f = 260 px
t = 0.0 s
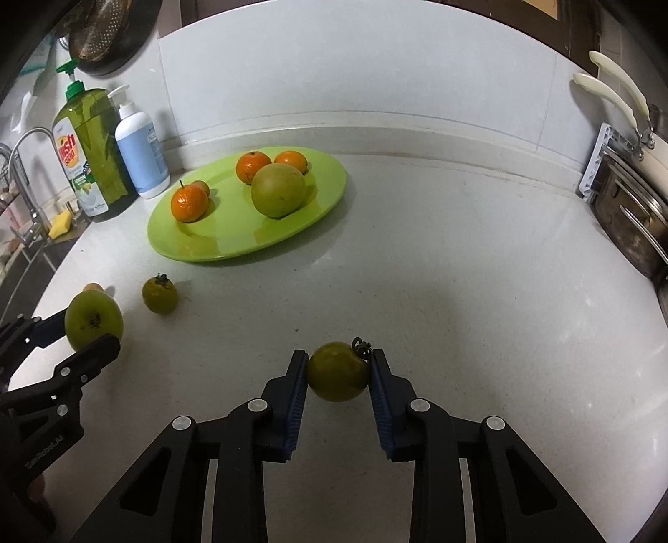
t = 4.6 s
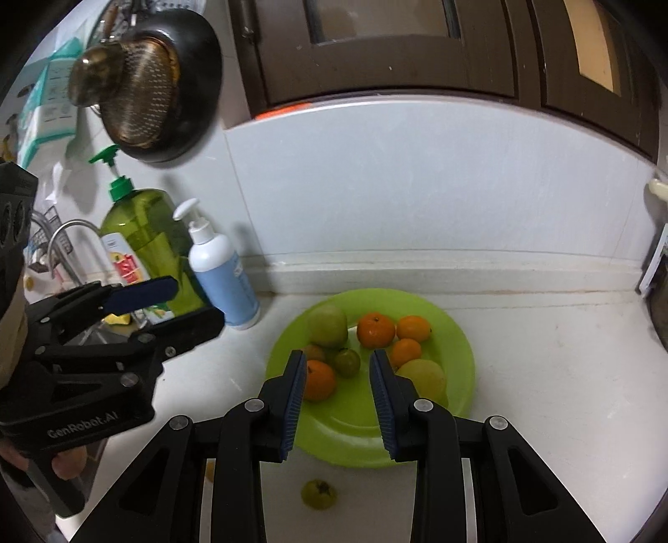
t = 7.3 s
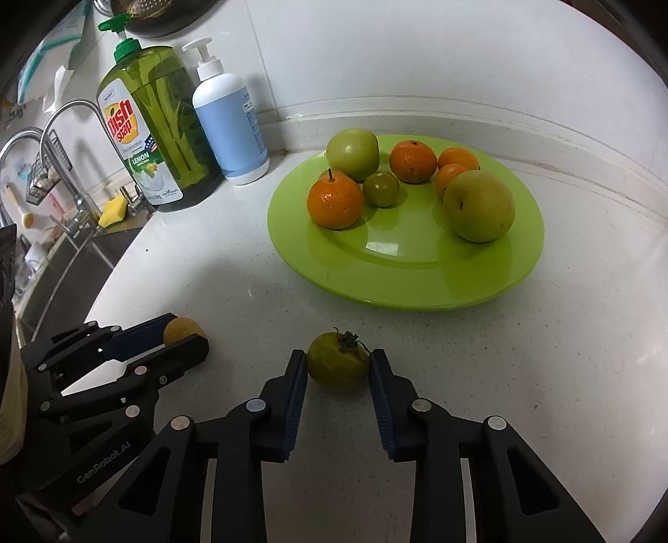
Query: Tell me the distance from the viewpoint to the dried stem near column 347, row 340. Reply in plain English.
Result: About 4.5 inches from the camera.
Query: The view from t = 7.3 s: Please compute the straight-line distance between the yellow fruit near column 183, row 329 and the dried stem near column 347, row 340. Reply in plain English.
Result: Best guess: 4.0 inches.
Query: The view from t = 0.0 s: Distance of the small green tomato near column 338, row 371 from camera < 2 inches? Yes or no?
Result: No
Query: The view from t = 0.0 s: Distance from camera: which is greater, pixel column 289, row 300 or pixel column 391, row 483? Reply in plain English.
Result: Pixel column 289, row 300 is the more distant one.
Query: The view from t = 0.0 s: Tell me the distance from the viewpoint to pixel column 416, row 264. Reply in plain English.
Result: Close to 7.6 inches.
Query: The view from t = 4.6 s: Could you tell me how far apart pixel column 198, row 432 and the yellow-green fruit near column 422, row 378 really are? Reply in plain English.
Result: Roughly 7.2 inches in a straight line.
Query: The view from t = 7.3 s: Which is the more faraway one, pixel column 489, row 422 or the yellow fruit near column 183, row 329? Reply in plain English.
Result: the yellow fruit near column 183, row 329
